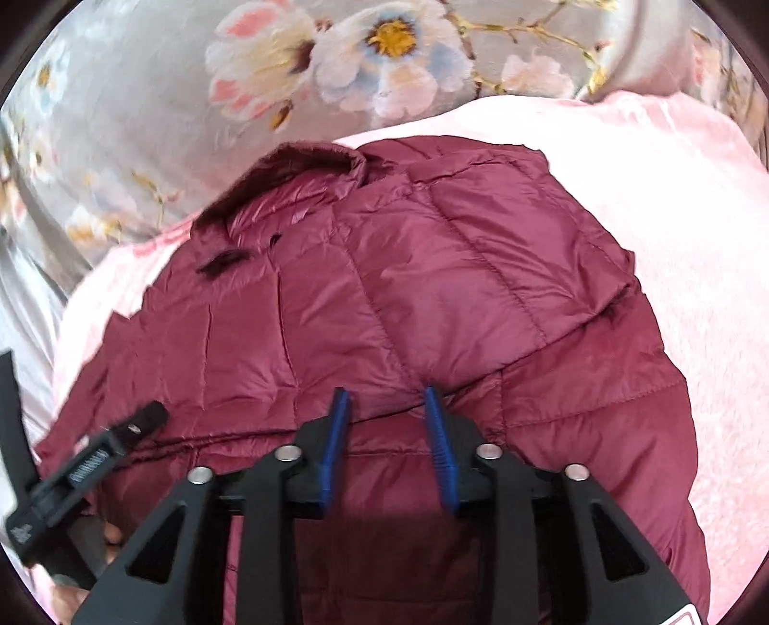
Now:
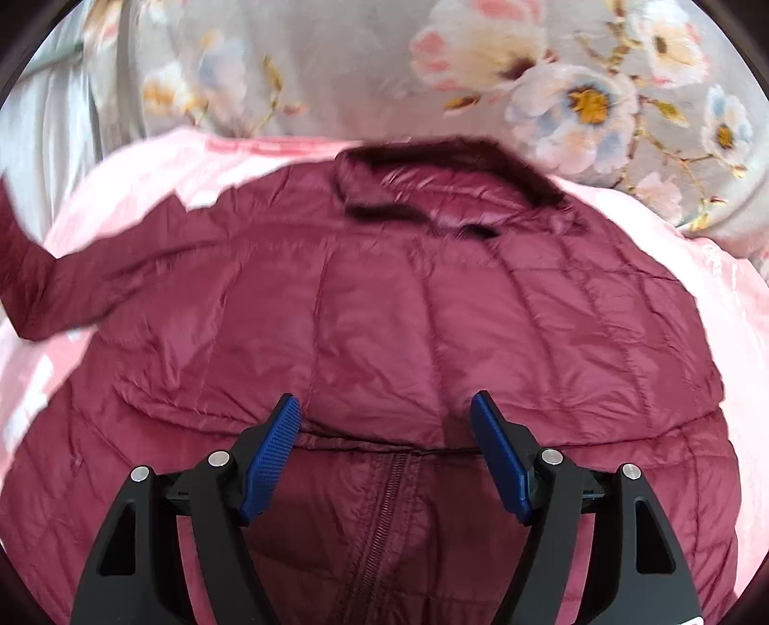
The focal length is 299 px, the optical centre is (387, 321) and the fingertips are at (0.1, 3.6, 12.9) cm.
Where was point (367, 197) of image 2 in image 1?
[206, 258]
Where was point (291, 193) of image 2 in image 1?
[174, 277]
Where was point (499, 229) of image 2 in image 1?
[291, 227]
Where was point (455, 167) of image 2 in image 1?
[279, 183]
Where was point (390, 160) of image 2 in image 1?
[231, 209]
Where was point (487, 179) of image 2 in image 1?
[303, 178]
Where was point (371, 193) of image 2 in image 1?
[212, 251]
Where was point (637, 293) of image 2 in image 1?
[427, 209]
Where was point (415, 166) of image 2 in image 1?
[251, 201]
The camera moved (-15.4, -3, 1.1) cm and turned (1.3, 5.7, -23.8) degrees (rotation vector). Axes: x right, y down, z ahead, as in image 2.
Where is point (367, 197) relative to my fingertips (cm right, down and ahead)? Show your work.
Match in image 1: (206, 258)
Lens distortion: too large to triangulate
Depth by eye ≈ 24.3 cm
Right of the camera ≈ -1.7 cm
Down from the camera ≈ -10.8 cm
From the fingertips = (right, down, depth) − fingertips = (-1.7, -10.8, 24.3) − (0.1, 3.6, 12.9) = (-1.8, -14.4, 11.4) cm
Between the fingers? no
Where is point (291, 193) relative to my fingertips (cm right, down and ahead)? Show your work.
Match in image 1: (174, 277)
Lens distortion: too large to triangulate
Depth by eye ≈ 26.5 cm
Right of the camera ≈ -9.6 cm
Down from the camera ≈ -12.7 cm
From the fingertips = (right, down, depth) − fingertips = (-9.6, -12.7, 26.5) − (0.1, 3.6, 12.9) = (-9.7, -16.3, 13.6) cm
Between the fingers? no
